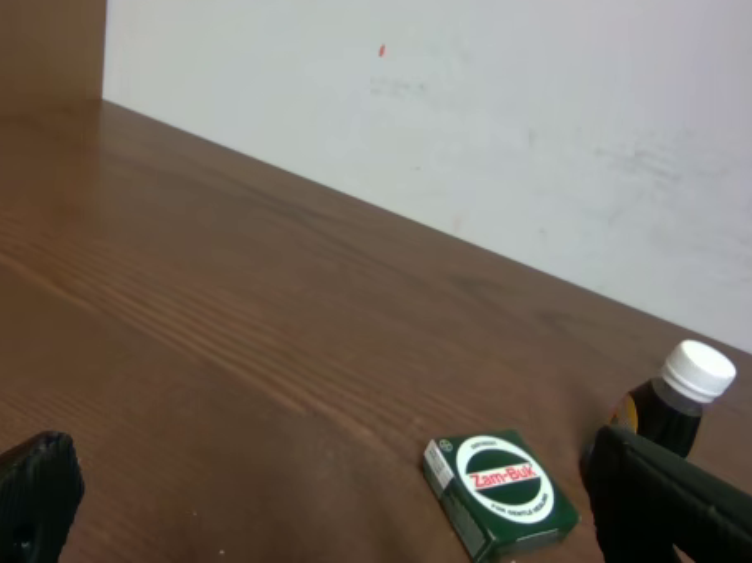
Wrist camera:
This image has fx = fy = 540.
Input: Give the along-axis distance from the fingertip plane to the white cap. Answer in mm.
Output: 158 mm.
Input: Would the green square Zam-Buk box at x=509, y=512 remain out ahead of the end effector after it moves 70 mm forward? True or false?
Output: True.
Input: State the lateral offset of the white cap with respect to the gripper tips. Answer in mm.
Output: Right: 199 mm.
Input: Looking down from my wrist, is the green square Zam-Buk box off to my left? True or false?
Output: False.
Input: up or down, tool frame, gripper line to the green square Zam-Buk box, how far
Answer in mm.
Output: Down: 164 mm.
